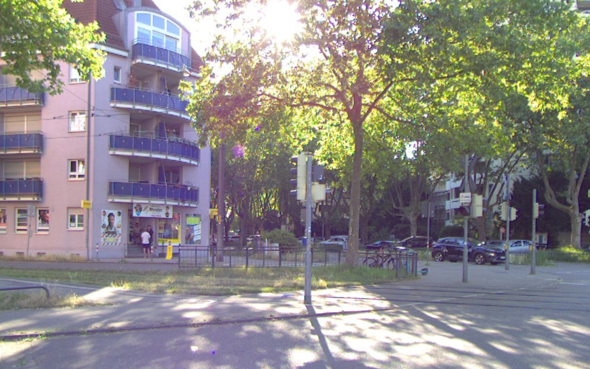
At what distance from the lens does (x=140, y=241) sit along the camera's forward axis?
31.2m

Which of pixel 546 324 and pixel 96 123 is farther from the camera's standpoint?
pixel 96 123

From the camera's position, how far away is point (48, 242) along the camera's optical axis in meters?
29.6

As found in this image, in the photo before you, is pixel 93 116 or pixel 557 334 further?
pixel 93 116

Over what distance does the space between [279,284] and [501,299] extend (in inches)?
230

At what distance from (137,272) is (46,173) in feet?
49.9

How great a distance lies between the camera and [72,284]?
13.2m

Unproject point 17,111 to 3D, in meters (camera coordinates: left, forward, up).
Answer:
(17.21, 31.18, 4.46)

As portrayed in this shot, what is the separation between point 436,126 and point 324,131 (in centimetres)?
619

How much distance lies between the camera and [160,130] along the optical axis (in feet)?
107

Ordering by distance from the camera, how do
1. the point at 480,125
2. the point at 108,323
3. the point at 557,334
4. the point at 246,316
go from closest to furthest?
1. the point at 108,323
2. the point at 557,334
3. the point at 246,316
4. the point at 480,125

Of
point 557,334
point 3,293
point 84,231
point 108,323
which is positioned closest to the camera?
point 108,323

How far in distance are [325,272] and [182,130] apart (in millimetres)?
18988

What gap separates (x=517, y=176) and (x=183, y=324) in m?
58.5

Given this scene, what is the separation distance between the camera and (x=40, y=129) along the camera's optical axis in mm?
30116

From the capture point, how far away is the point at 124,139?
101ft

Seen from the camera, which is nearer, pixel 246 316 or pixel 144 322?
pixel 144 322

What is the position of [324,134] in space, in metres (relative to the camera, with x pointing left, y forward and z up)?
(-1.32, 25.99, 2.28)

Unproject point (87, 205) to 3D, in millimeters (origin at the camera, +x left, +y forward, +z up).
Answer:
(12090, 29314, -1141)

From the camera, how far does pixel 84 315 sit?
923 centimetres

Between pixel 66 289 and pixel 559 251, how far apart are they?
38.4m

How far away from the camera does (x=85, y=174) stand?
96.7ft

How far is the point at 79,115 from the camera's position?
30.2 meters
